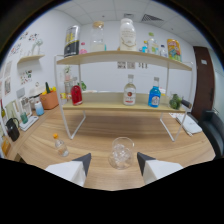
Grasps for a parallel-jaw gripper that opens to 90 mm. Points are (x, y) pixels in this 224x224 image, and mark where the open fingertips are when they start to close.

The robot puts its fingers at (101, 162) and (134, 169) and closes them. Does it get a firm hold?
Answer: No

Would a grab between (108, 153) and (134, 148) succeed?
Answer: Yes

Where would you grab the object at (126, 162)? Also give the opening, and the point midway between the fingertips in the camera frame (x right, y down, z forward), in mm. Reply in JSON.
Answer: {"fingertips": [[107, 151], [136, 153]], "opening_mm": 89, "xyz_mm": [31, 121, 245]}

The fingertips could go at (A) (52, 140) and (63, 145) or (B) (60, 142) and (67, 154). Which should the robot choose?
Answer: A

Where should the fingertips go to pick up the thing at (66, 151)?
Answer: [[49, 146], [68, 139]]

